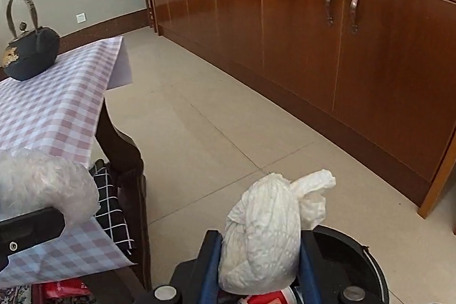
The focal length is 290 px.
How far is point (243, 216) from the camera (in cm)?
10.7
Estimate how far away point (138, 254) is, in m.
0.545
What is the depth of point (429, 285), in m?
0.546
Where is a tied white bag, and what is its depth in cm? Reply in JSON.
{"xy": [263, 240], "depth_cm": 9.9}
